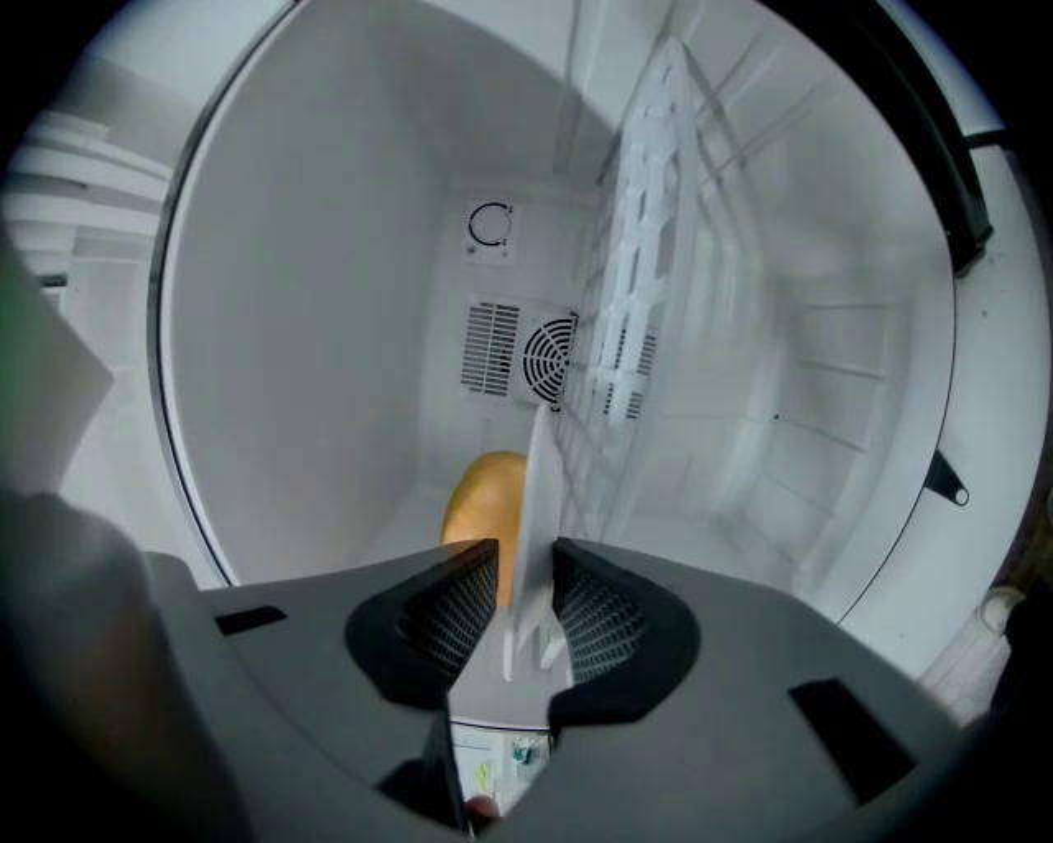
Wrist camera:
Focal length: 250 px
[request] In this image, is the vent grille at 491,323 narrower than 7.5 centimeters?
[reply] yep
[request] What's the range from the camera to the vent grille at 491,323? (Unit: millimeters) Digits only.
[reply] 223
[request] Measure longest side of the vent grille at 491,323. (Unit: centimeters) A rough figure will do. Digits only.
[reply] 9
